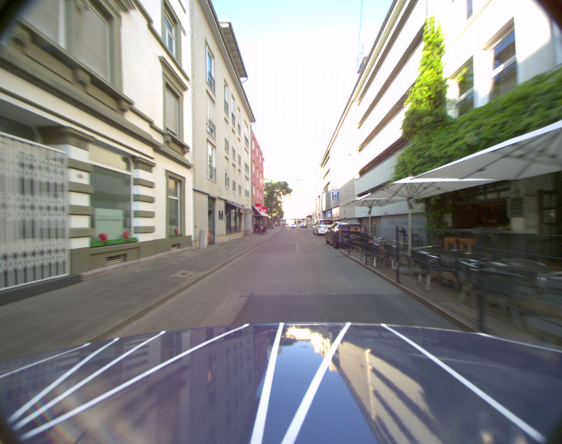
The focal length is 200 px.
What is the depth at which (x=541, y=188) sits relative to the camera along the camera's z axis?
5.78 meters

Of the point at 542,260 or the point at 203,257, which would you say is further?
the point at 203,257

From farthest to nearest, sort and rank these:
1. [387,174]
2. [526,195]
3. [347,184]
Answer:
[347,184]
[387,174]
[526,195]

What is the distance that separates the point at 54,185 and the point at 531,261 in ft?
40.8

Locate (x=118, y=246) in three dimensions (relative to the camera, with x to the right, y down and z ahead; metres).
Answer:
(-4.82, 0.66, 5.82)

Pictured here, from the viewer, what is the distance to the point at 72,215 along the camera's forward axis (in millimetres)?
4527

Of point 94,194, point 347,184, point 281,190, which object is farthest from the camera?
point 281,190

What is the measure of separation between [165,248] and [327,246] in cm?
938

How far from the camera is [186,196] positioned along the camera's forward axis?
961 cm

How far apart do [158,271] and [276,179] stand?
45453 millimetres

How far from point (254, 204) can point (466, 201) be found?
2071cm

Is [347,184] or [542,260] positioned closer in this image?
[542,260]

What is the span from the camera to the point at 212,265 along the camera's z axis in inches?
306

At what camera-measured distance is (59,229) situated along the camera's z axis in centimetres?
440

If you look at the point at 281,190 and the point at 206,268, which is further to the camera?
the point at 281,190

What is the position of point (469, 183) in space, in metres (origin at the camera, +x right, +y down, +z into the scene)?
(3.47, -0.74, 3.64)

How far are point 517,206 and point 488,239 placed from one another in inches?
50.1

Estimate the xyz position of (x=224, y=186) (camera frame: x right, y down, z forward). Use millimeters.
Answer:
(-4293, -2769, 14721)

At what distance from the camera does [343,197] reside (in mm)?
26076

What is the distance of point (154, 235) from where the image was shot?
7479mm

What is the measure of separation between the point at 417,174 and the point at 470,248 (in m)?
3.32

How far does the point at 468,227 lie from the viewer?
8371 millimetres

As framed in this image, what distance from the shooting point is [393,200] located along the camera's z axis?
6.69 meters
